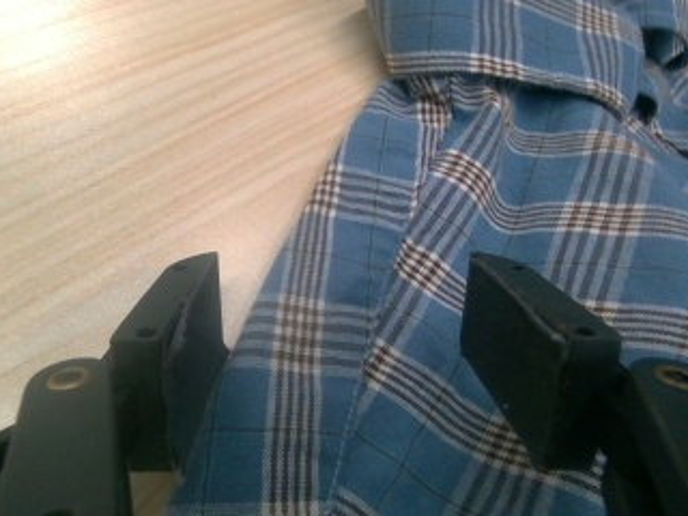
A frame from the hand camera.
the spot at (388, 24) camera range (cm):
17.2
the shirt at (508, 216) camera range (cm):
15.7
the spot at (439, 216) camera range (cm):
13.7
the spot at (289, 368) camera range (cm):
9.2
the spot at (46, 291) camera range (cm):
9.9
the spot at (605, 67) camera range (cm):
18.4
